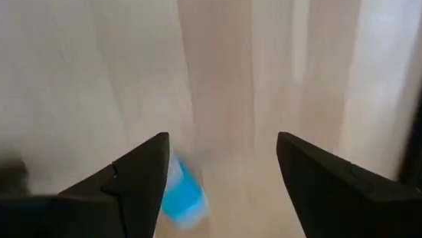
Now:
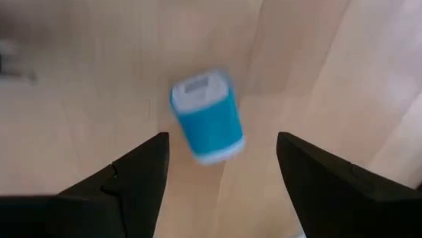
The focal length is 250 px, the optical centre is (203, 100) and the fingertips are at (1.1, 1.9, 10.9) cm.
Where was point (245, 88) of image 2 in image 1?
[200, 159]
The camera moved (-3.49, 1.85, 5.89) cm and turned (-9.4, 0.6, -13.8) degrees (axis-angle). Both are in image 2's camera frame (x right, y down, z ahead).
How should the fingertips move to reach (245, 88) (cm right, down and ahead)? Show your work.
Same point in image 1: (200, 159)
Lens distortion: small
With the camera's turn undone = (200, 159) rotated by (9.4, -0.6, 13.8) degrees = (189, 115)
Parallax in x = 189 - 245 = -56 px
Pixels from centre = 189 - 203 = -14 px
Depth = (focal length · move right - pixels from centre · move ahead) / parallax = (250 · (-3.49) - (-14) · 5.89) / (-56) = (-872.5 - (-82.46)) / (-56) = -790.04 / (-56) = 14.1 cm
Right of the camera = (x - centre x) · depth / focal length = (245 - 203) · 14.1 / 250 = 2.4 cm
Down from the camera = (y - centre y) · depth / focal length = (88 - 100) · 14.1 / 250 = -0.7 cm
Offset = (right, down, depth) - fingertips = (2.4, -0.7, 14.1) - (1.1, 1.9, 10.9) = (1.3, -2.6, 3.2) cm
If I closed now, would that point be between the fingertips? no
